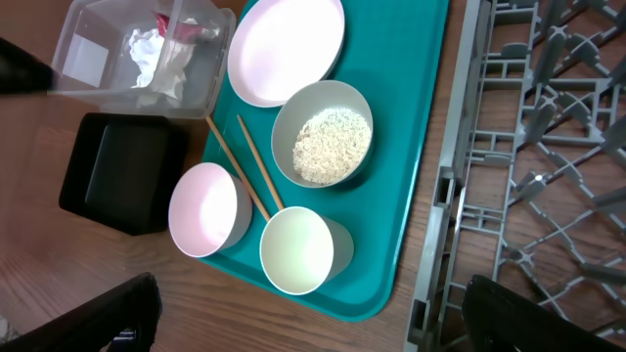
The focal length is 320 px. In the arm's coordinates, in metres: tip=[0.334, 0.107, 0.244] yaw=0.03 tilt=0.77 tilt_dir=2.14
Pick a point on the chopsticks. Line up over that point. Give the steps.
Chopsticks: at (238, 167)
Spot straight below the gripper: (423, 258)
Error right in the image ≈ -0.232 m
Error up in the image ≈ 0.114 m
Image right, in the arm's axes = (cos(yaw), sin(yaw)) = (cos(0.03), sin(0.03)) = (1.000, 0.030)
Image up, in the arm's axes = (-sin(yaw), cos(yaw)) = (-0.030, 1.000)
Move = error right * image right + error up * image up = -0.232 * (1.000, 0.030) + 0.114 * (-0.030, 1.000) = (-0.235, 0.107) m
Goal = tip + move = (0.334, 0.107) + (-0.235, 0.107) = (0.099, 0.214) m
Distance to move = sqrt((-0.235)^2 + 0.107^2) = 0.258 m
Already lined up (within 0.02 m)? 0.258 >= 0.02, so no
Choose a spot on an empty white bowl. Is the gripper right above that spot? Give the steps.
Empty white bowl: at (203, 207)
Spot straight below the gripper: (423, 258)
Error right in the image ≈ -0.290 m
Error up in the image ≈ 0.062 m
Image right, in the arm's axes = (cos(yaw), sin(yaw)) = (cos(0.03), sin(0.03)) = (1.000, 0.030)
Image up, in the arm's axes = (-sin(yaw), cos(yaw)) = (-0.030, 1.000)
Move = error right * image right + error up * image up = -0.290 * (1.000, 0.030) + 0.062 * (-0.030, 1.000) = (-0.292, 0.053) m
Goal = tip + move = (0.334, 0.107) + (-0.292, 0.053) = (0.042, 0.160) m
Distance to move = sqrt((-0.292)^2 + 0.053^2) = 0.297 m
Lined up (within 0.02 m)? 0.297 >= 0.02, so no
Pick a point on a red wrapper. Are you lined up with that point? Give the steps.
Red wrapper: at (186, 27)
Spot straight below the gripper: (423, 258)
Error right in the image ≈ -0.281 m
Error up in the image ≈ 0.304 m
Image right, in the arm's axes = (cos(yaw), sin(yaw)) = (cos(0.03), sin(0.03)) = (1.000, 0.030)
Image up, in the arm's axes = (-sin(yaw), cos(yaw)) = (-0.030, 1.000)
Move = error right * image right + error up * image up = -0.281 * (1.000, 0.030) + 0.304 * (-0.030, 1.000) = (-0.290, 0.296) m
Goal = tip + move = (0.334, 0.107) + (-0.290, 0.296) = (0.044, 0.403) m
Distance to move = sqrt((-0.290)^2 + 0.296^2) = 0.414 m
Lined up (within 0.02 m)? 0.414 >= 0.02, so no
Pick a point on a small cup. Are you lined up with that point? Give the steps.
Small cup: at (296, 248)
Spot straight below the gripper: (423, 258)
Error right in the image ≈ -0.107 m
Error up in the image ≈ 0.008 m
Image right, in the arm's axes = (cos(yaw), sin(yaw)) = (cos(0.03), sin(0.03)) = (1.000, 0.030)
Image up, in the arm's axes = (-sin(yaw), cos(yaw)) = (-0.030, 1.000)
Move = error right * image right + error up * image up = -0.107 * (1.000, 0.030) + 0.008 * (-0.030, 1.000) = (-0.107, 0.005) m
Goal = tip + move = (0.334, 0.107) + (-0.107, 0.005) = (0.227, 0.112) m
Distance to move = sqrt((-0.107)^2 + 0.005^2) = 0.107 m
Lined up (within 0.02 m)? 0.107 >= 0.02, so no
